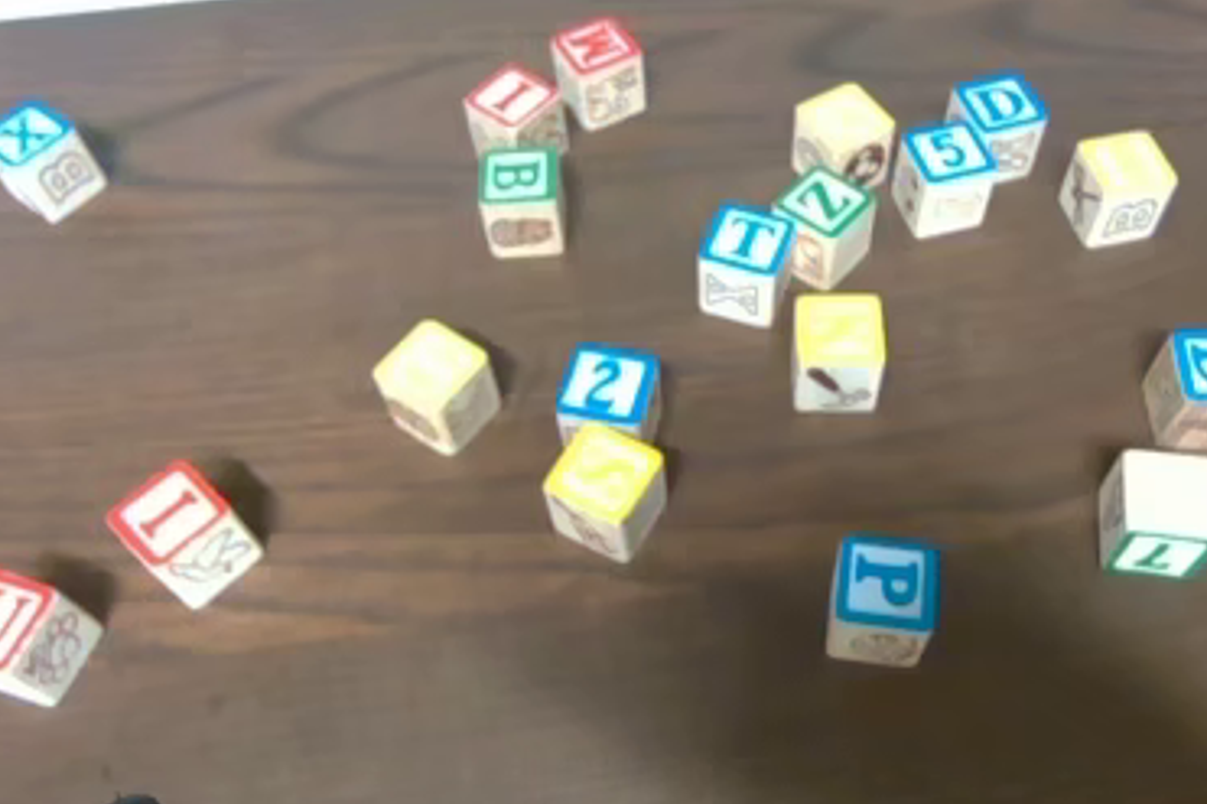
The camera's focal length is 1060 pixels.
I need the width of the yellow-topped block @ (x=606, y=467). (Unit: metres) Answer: about 0.030 m
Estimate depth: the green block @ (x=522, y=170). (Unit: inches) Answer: about 16.0 in
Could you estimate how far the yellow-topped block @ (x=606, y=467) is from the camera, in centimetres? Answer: about 34.2 cm
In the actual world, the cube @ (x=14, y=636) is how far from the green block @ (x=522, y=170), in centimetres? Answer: about 23.6 cm
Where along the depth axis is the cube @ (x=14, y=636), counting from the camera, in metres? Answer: about 0.314 m
